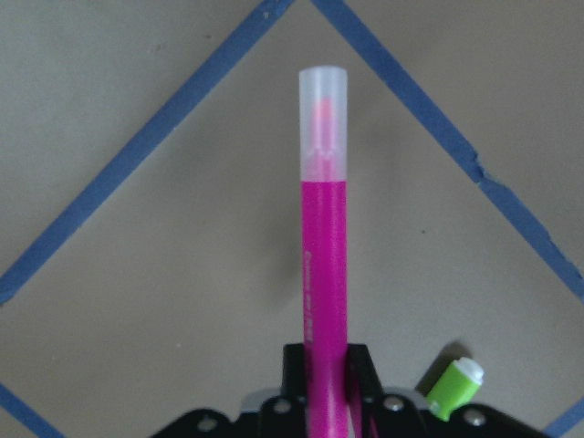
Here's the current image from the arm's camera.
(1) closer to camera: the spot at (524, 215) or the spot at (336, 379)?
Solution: Closer: the spot at (336, 379)
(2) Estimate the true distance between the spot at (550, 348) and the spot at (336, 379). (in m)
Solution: That's roughly 0.12 m.
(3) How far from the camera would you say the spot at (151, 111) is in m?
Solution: Close to 0.18 m.
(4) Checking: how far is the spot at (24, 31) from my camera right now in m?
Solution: Its depth is about 0.18 m.
